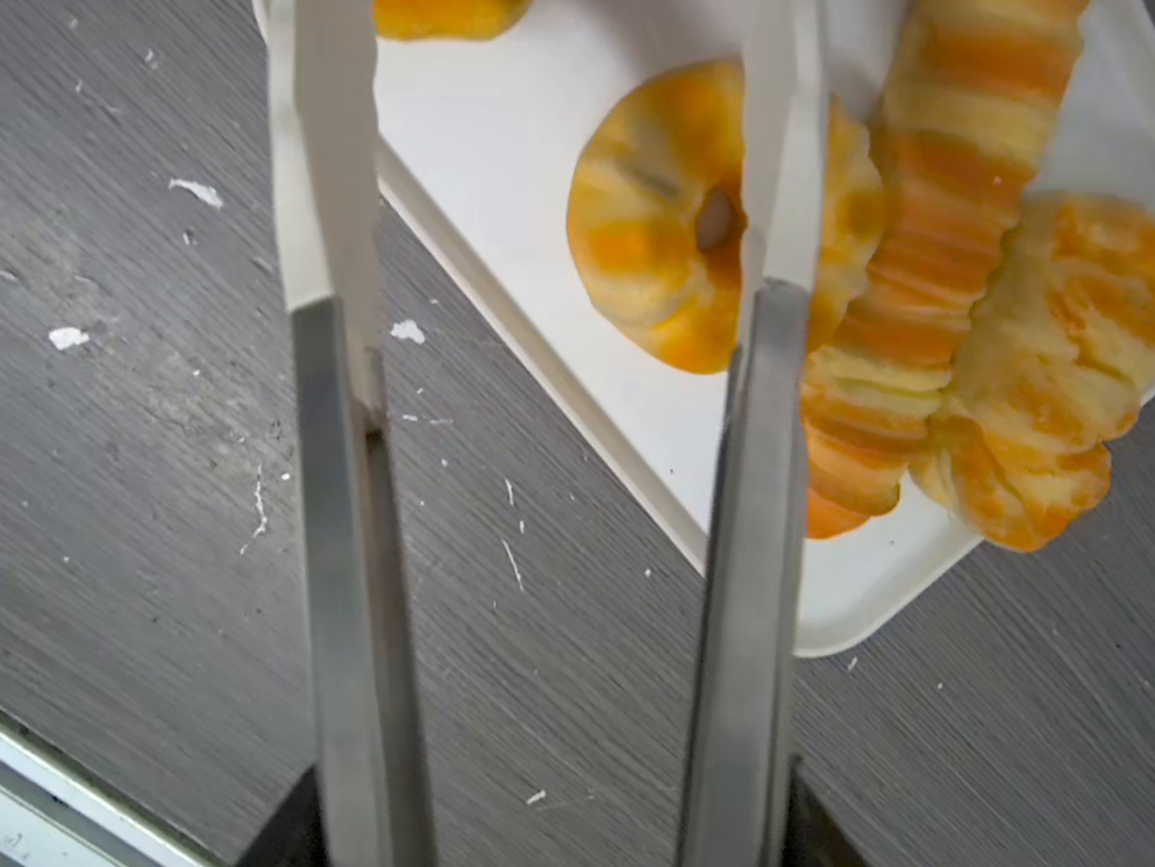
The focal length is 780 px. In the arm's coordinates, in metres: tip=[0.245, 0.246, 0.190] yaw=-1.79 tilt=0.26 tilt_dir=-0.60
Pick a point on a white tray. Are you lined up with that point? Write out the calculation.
White tray: at (490, 112)
Where the gripper would land: (493, 387)
Gap right in the picture ≈ 0.000 m
Gap up in the picture ≈ 0.085 m
Picture right, in the arm's axes = (cos(yaw), sin(yaw)) = (cos(-1.79), sin(-1.79)) = (-0.217, -0.976)
Picture up, in the arm's axes = (-sin(yaw), cos(yaw)) = (0.976, -0.217)
Move = gap right × picture right + gap up × picture up = 0.000 × (-0.217, -0.976) + 0.085 × (0.976, -0.217) = (0.083, -0.018) m
New position = tip + move = (0.245, 0.246) + (0.083, -0.018) = (0.328, 0.228) m
Length of the move = √(0.083² + (-0.018)²) = 0.085 m
Lined up (within 0.02 m)? 0.085 ≥ 0.02, so no
